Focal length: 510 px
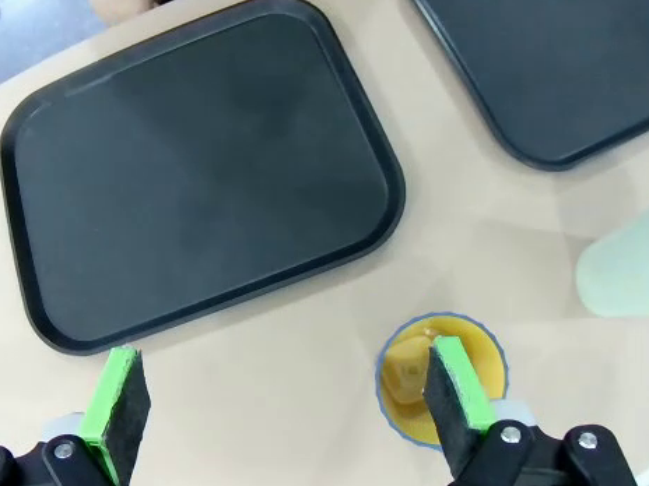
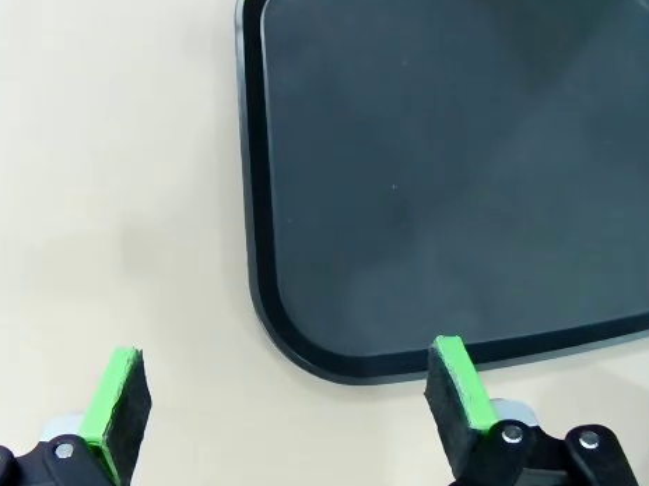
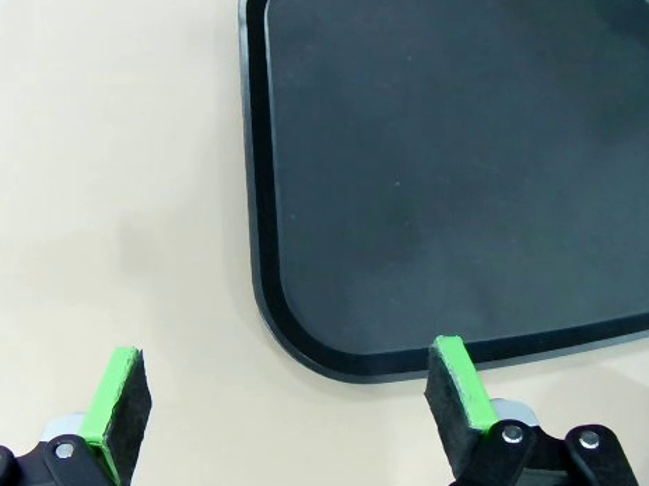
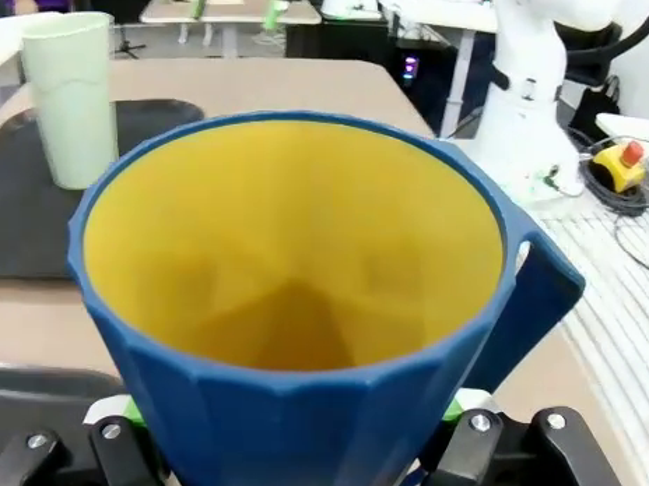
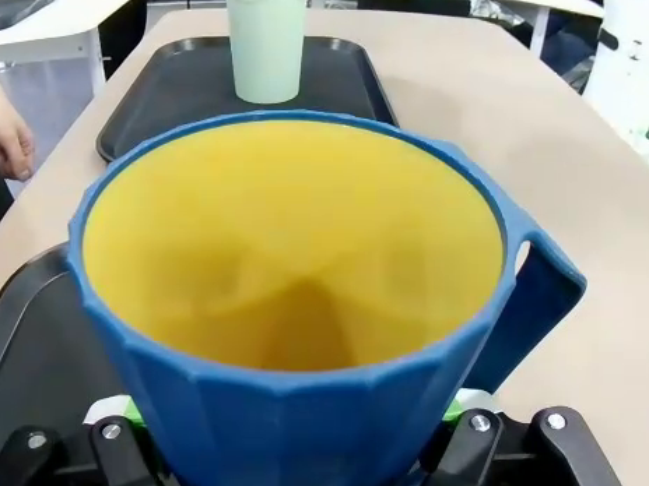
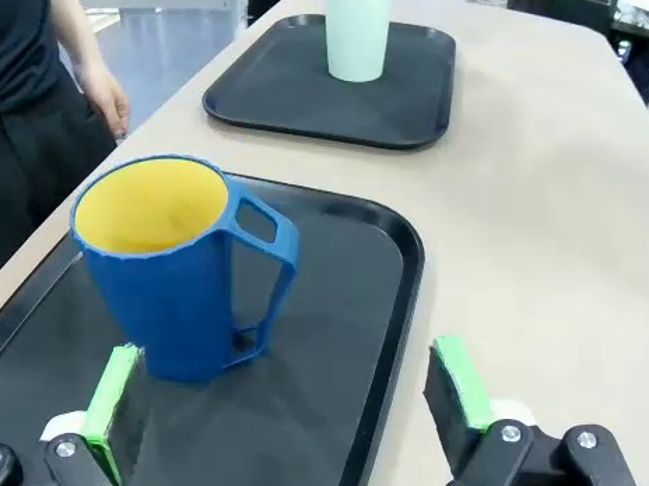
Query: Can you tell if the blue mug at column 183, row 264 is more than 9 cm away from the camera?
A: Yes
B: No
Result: A
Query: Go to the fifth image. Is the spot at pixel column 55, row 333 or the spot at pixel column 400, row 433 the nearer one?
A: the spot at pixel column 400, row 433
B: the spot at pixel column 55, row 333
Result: A
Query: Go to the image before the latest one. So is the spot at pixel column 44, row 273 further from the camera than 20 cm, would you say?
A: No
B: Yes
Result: B
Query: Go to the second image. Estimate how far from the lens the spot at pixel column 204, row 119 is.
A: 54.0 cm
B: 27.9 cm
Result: B
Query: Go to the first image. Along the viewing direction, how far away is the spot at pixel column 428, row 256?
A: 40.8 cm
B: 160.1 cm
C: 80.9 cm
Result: A
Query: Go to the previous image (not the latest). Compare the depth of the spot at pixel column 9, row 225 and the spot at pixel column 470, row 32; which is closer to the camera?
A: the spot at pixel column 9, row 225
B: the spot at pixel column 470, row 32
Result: A
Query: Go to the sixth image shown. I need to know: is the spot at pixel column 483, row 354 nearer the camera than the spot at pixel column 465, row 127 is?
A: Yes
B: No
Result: A
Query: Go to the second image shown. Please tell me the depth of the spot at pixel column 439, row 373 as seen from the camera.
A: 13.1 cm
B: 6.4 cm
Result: A
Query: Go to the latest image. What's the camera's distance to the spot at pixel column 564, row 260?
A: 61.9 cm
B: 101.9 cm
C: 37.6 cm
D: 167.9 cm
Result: C
